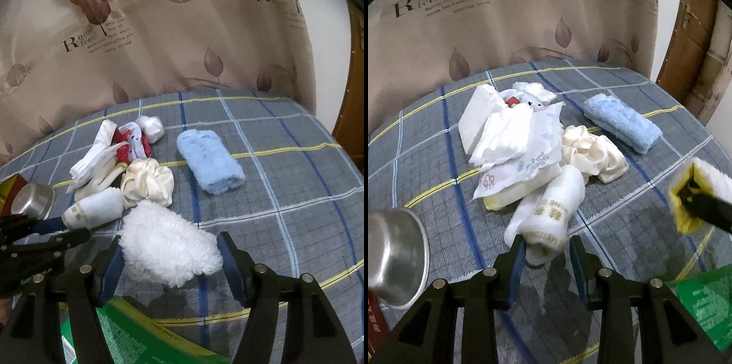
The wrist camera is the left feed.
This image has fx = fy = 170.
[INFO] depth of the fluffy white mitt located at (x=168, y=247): 0.10 meters.
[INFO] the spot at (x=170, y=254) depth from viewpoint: 0.10 meters.
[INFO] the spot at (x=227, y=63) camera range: 0.38 meters.
